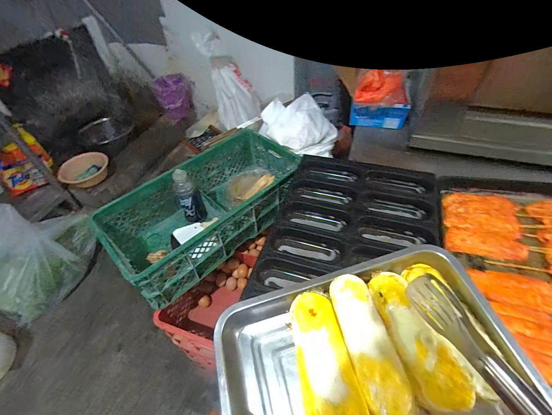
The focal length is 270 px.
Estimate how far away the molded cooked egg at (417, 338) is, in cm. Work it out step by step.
Endpoints: (392, 272), (455, 412)
Actual size ≈ 18.3 cm
Size in the image = √((455 - 392)² + (412 - 272)²) = 154 px
Depth = focal length × actual size / size in the image = 270 × 18.3 / 154 = 32.1 cm
